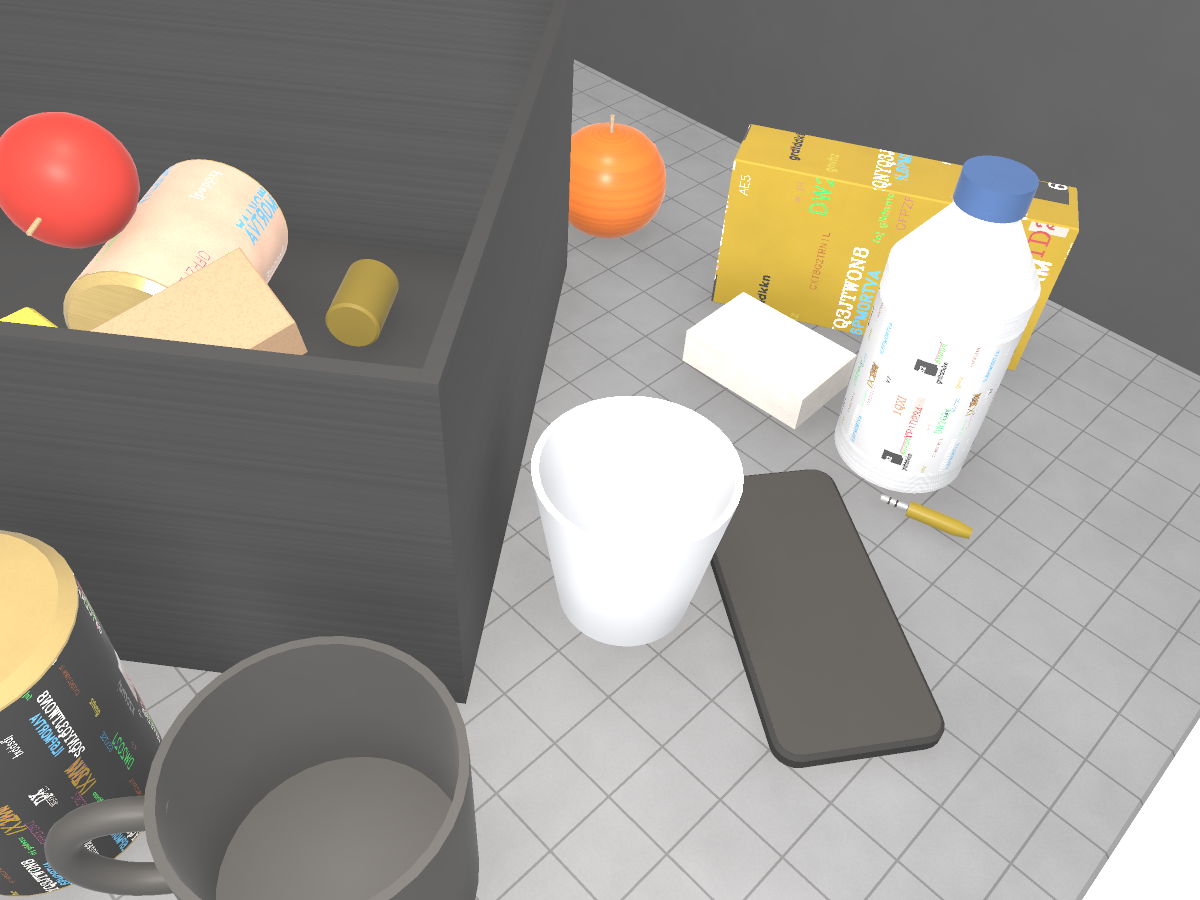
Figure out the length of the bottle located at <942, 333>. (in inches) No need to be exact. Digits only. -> 6
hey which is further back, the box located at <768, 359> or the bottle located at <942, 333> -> box
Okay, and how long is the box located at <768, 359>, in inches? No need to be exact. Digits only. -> 3
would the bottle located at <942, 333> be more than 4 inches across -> Nope
